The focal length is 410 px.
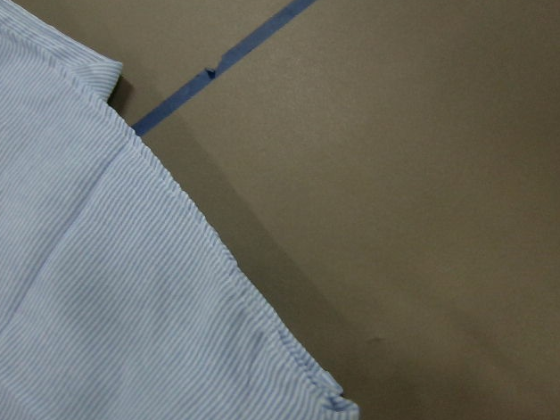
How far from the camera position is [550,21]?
0.656 feet

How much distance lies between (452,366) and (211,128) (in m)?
0.160

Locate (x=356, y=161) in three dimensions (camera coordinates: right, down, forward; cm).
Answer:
(3.7, -2.3, 19.9)

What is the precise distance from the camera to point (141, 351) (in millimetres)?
183

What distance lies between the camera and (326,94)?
214 millimetres

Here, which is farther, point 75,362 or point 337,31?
point 337,31

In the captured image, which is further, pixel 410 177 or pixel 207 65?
pixel 207 65

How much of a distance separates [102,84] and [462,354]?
22.6 centimetres

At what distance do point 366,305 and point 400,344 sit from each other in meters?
0.021

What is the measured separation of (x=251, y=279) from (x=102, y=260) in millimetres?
72

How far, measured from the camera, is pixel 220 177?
212mm

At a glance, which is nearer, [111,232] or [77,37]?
[111,232]

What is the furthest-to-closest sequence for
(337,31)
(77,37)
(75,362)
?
1. (77,37)
2. (337,31)
3. (75,362)

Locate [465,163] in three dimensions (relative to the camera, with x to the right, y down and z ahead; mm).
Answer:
(85, -21, 188)

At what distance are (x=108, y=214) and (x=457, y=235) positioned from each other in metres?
0.167

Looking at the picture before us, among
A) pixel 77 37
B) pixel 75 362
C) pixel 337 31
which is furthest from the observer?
pixel 77 37

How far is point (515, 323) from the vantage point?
0.540 feet

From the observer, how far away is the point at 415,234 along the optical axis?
7.20 inches

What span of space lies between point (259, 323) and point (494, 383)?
0.095 m

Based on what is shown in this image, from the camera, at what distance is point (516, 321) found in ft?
0.541

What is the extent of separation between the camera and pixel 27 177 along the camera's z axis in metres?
0.222

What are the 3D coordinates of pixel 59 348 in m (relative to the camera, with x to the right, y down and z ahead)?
(-0.101, 0.063, 0.189)

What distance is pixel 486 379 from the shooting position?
161mm
